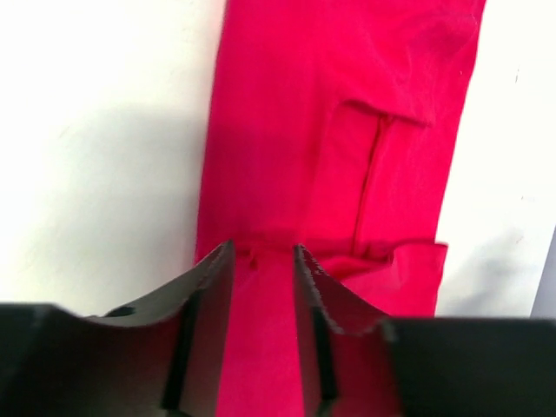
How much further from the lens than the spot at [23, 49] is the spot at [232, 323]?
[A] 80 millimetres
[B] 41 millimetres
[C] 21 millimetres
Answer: A
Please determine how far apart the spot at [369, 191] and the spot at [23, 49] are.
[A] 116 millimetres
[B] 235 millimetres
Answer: B
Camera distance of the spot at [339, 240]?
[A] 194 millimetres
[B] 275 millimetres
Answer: B
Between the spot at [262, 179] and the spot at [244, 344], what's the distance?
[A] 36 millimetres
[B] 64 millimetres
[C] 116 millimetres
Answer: C
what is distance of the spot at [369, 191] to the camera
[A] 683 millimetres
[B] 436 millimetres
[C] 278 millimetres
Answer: C
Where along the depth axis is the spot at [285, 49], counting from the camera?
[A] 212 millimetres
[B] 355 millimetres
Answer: A
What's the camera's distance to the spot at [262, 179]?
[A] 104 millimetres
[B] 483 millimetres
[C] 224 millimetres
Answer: C
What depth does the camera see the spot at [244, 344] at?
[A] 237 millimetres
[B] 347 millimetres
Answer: A
